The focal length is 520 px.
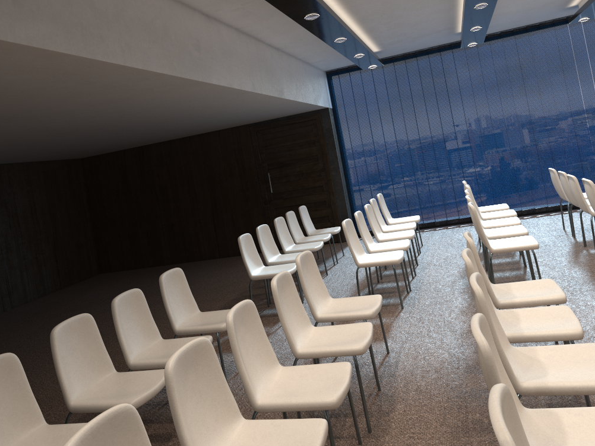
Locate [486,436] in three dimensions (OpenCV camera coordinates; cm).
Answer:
(99, 111, 294)

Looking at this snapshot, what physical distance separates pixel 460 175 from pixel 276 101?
151 inches

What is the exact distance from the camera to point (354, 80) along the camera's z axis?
925 centimetres

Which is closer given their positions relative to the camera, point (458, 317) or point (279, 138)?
point (458, 317)

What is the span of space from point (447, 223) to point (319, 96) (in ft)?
10.3

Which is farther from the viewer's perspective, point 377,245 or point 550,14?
point 550,14

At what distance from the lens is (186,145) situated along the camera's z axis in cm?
1017

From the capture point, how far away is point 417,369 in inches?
153

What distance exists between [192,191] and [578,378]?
868 cm

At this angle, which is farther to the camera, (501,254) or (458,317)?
(501,254)

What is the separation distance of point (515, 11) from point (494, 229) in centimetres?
341

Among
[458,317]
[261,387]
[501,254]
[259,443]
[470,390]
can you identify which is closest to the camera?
[259,443]

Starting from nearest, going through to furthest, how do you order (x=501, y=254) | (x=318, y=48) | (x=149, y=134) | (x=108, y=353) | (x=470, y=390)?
(x=470, y=390), (x=108, y=353), (x=501, y=254), (x=318, y=48), (x=149, y=134)

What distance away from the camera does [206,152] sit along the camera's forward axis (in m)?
10.1

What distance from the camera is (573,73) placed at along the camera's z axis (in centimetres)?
825

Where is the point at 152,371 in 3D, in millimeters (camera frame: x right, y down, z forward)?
(-900, 908, 3411)

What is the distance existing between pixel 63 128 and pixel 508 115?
6876 mm

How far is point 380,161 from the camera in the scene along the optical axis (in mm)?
9371

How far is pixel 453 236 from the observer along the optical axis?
828 centimetres

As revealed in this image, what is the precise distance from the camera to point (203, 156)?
33.1ft

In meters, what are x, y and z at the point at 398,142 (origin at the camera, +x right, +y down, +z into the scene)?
(1.80, -1.45, 9.21)

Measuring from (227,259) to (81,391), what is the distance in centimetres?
684

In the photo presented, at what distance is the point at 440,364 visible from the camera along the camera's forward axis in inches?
153
